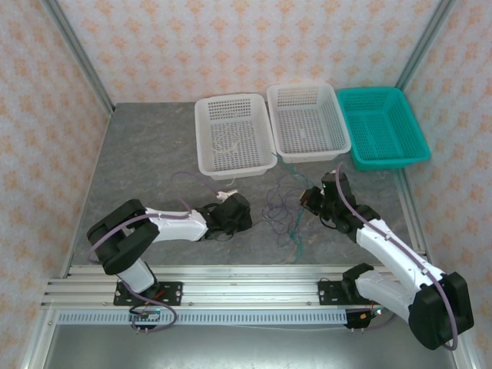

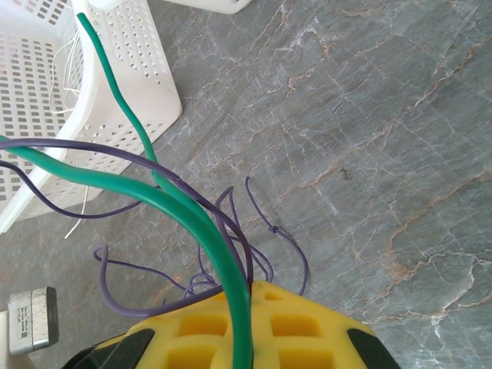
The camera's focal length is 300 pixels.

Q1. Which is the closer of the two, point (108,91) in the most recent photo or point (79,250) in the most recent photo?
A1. Between point (108,91) in the most recent photo and point (79,250) in the most recent photo, the one closer to the camera is point (108,91) in the most recent photo.

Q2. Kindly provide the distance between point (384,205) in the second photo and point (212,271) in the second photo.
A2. Point (384,205) in the second photo and point (212,271) in the second photo sit about 14.7 cm from each other.

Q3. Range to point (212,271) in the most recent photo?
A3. In camera coordinates, point (212,271) in the most recent photo has a depth of 25.0 cm.

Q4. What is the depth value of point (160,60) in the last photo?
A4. The estimated depth of point (160,60) in the last photo from the camera is 27.3 cm.

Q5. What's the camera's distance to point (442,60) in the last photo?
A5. Point (442,60) in the last photo has a depth from the camera of 15.6 cm.

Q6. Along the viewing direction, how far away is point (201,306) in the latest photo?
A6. Point (201,306) in the latest photo appears at a camera distance of 7.4 cm.

